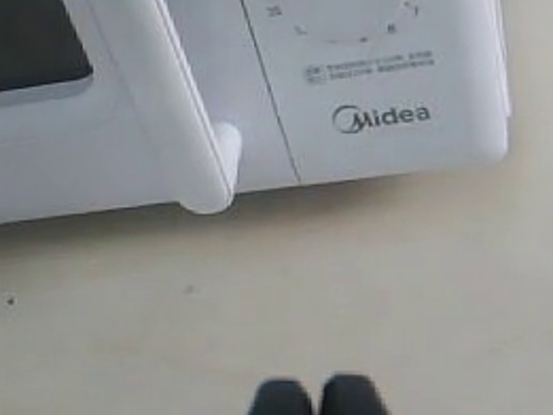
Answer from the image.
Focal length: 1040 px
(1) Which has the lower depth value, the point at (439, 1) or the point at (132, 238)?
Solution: point at (439, 1)
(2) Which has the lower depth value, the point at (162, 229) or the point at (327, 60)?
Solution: point at (327, 60)
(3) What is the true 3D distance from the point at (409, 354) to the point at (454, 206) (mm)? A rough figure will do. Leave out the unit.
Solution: 76
